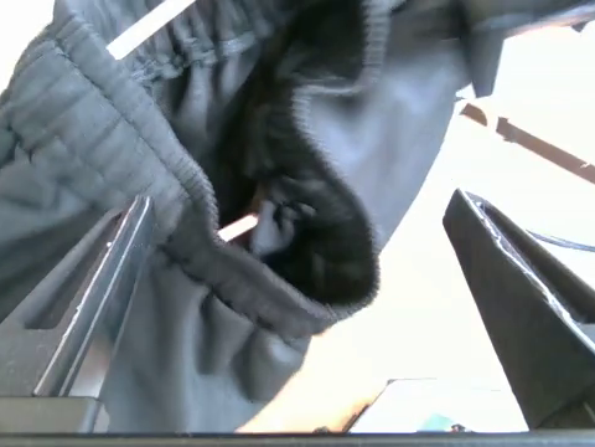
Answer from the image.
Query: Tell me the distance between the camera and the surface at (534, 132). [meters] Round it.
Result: It's roughly 1.6 m from the lens.
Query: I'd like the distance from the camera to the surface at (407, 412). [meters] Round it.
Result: About 1.0 m from the camera.
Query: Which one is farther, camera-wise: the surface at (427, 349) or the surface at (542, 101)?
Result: Farther: the surface at (542, 101)
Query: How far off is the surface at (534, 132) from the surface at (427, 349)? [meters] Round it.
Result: Straight line: 0.9 m.
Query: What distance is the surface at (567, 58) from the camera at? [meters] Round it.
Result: Roughly 1.3 m from the viewpoint.
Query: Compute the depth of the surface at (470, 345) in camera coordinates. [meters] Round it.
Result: Approximately 1.3 m.
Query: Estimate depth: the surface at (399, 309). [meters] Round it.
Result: Roughly 1.3 m from the viewpoint.
